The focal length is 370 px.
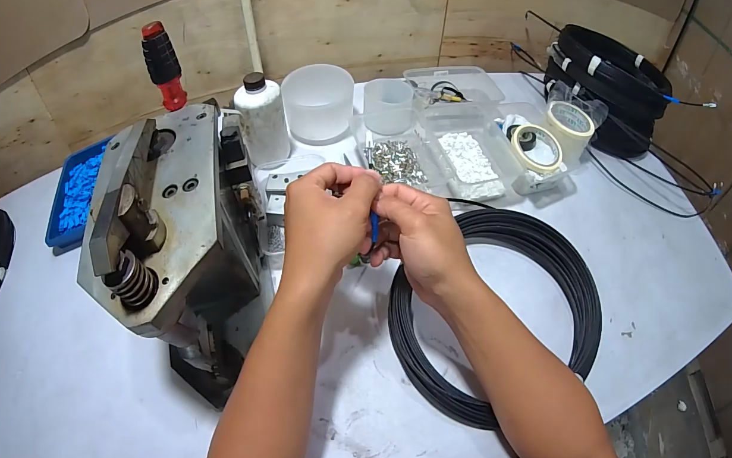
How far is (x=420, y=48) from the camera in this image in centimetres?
85.1

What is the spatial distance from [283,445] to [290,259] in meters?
0.16

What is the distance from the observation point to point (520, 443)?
0.956ft

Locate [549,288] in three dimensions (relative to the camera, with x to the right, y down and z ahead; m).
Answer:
(0.264, 0.081, 0.473)

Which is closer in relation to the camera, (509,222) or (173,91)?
(173,91)

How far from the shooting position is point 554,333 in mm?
437

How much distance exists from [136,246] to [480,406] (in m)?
0.37

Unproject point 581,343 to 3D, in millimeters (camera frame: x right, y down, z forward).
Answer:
(286, 145, 405)

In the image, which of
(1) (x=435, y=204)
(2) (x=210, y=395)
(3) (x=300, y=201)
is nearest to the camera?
(3) (x=300, y=201)

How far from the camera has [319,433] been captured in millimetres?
363

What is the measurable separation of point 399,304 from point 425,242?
0.14 m

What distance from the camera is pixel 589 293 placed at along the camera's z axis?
1.378 ft

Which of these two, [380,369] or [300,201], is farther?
[380,369]

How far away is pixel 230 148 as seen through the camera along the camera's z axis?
0.39m

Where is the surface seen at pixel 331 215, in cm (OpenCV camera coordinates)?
(-2.7, -1.1, 29.1)

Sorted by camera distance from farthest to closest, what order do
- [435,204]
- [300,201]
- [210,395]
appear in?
[210,395] > [435,204] > [300,201]

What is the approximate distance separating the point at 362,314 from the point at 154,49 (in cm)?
39.1

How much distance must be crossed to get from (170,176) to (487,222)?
0.40m

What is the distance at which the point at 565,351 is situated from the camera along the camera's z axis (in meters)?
0.42

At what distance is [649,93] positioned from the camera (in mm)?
513

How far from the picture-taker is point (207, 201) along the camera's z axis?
273 mm

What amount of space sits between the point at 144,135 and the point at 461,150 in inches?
19.36

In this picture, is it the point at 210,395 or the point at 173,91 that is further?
the point at 210,395
